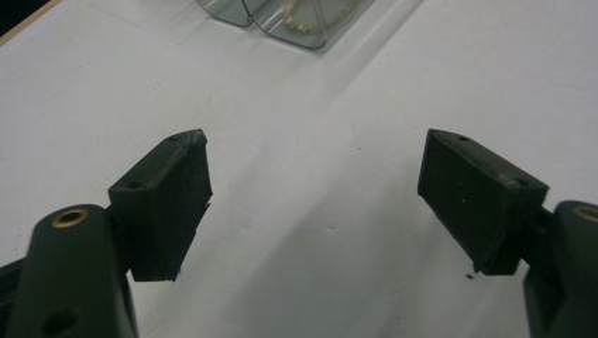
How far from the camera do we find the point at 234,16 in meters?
0.209

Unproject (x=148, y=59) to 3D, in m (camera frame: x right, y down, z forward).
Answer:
(-0.106, -0.078, 0.216)

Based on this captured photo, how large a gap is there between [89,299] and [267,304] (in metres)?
0.070

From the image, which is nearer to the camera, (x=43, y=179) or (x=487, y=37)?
(x=487, y=37)

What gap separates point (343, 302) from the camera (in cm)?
10.4

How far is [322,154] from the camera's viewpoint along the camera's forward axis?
0.448ft

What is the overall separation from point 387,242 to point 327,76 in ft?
0.300

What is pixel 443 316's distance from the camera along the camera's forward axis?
0.094m

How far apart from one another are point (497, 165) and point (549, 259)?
2.4 cm

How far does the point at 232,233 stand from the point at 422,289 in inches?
2.98

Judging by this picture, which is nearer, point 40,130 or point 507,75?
point 507,75

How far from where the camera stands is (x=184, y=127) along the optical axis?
0.558ft

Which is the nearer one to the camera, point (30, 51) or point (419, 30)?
point (419, 30)

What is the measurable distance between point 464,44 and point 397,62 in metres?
0.032

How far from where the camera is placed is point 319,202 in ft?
0.412

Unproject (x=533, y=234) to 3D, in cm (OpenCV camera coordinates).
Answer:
(5.4, 1.5, 7.0)

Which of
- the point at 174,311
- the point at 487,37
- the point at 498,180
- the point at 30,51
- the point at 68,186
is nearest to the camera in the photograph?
the point at 498,180

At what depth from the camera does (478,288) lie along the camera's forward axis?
0.314 ft

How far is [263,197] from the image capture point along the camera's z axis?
0.134m

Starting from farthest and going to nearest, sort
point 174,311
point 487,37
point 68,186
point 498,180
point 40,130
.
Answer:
point 40,130 → point 68,186 → point 487,37 → point 174,311 → point 498,180

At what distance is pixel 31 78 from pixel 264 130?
0.765 feet

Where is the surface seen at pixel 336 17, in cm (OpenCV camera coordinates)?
(2.1, -8.3, 16.7)

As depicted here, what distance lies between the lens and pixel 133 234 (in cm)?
7.4
